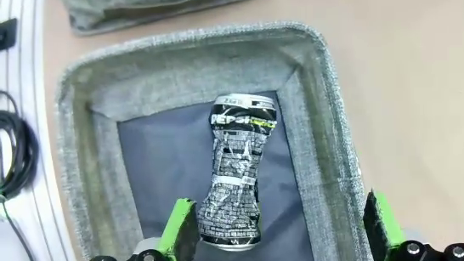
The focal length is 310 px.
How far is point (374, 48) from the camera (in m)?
0.349
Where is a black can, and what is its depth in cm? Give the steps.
Pixel: (236, 170)
Opposite edges: (227, 248), (246, 94)
Apparent span = √((246 - 227)² + (248 - 94)²) = 155 px
Physical span ≈ 13.1 cm
Distance = focal length · physical span / apparent span = 310 · 13.1 / 155 = 26.2 cm
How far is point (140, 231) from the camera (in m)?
0.268
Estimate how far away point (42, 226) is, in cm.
37.1
